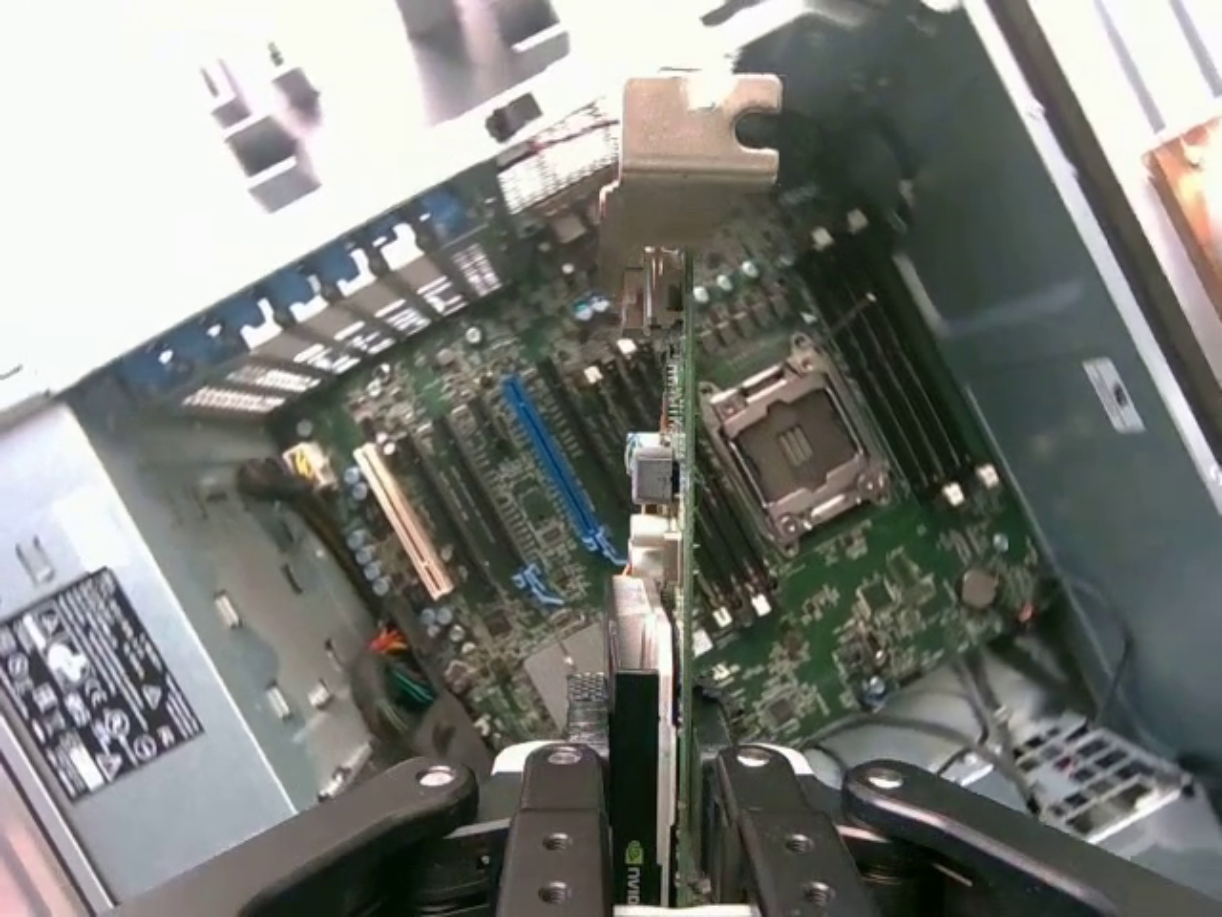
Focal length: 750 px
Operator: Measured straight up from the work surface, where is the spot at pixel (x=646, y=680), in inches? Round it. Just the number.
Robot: 11
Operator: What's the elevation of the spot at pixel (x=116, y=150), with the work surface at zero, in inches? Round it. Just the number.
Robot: 0
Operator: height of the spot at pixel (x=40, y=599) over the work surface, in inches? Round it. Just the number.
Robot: 6
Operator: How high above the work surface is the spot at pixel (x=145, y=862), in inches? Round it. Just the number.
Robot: 6
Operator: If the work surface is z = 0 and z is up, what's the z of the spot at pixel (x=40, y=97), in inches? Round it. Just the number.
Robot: 0
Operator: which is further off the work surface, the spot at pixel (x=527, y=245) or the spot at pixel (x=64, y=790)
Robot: spot at pixel (x=64, y=790)
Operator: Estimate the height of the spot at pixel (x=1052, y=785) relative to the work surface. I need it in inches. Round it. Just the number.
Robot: 2
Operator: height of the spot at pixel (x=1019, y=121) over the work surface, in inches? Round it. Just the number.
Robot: 7
